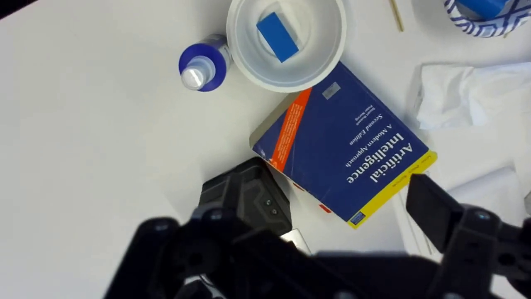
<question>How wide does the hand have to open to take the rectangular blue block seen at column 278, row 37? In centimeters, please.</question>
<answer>~3.2 centimeters</answer>
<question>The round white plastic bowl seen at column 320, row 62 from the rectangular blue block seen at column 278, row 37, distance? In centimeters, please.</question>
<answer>~6.9 centimeters</answer>
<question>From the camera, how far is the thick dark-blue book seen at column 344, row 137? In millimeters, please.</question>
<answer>~482 millimeters</answer>
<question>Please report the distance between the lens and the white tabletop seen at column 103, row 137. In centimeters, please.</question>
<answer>~51.6 centimeters</answer>
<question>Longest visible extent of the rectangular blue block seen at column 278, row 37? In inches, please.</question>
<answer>~2.5 inches</answer>
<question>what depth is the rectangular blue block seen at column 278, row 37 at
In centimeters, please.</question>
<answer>~42.8 centimeters</answer>
